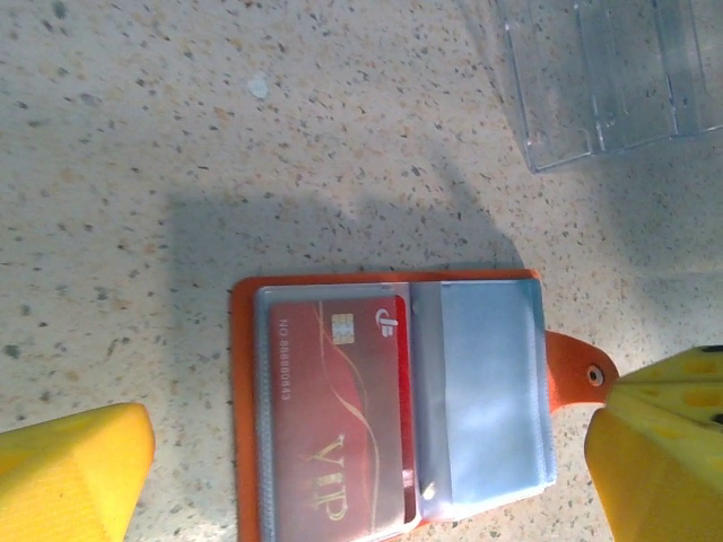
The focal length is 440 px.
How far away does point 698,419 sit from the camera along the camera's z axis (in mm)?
125

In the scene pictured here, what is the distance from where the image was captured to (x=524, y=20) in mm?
233

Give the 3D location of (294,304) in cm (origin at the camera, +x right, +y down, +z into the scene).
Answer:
(-2.3, 1.2, 15.3)

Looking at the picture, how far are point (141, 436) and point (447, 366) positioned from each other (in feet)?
0.392

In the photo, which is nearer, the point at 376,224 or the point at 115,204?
the point at 115,204

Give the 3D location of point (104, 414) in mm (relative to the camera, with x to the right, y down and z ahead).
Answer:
(-48, 27, 82)

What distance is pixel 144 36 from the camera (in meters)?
0.147

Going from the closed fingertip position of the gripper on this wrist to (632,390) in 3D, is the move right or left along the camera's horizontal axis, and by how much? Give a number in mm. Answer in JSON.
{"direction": "right", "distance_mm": 91}

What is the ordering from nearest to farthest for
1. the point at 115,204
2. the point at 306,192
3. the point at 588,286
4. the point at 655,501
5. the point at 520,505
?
the point at 655,501
the point at 115,204
the point at 306,192
the point at 520,505
the point at 588,286

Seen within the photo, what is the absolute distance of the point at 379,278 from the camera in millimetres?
176

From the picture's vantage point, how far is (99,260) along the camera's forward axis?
0.136 metres

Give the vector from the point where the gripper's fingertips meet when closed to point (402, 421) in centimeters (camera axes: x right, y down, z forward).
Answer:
(1.4, 2.3, 7.3)

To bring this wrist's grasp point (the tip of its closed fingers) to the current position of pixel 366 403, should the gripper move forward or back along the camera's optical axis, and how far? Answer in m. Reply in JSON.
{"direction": "forward", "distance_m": 0.067}

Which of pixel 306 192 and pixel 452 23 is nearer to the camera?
pixel 306 192

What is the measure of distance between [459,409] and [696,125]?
17.0cm

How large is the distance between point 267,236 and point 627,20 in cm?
21.7

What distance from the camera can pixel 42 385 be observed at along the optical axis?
0.416ft

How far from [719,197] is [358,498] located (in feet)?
1.075

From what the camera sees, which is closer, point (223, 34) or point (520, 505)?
point (223, 34)

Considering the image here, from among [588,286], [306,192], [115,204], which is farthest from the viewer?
[588,286]

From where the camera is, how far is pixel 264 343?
0.148 meters

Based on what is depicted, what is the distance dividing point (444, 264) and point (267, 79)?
0.105 meters

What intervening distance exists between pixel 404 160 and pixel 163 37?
101 mm

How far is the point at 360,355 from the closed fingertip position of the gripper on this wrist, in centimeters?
6.8

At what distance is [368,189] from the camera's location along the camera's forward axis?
7.14 inches

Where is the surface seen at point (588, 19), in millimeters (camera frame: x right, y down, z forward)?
(124, -137, 237)

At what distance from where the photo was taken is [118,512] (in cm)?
8.2
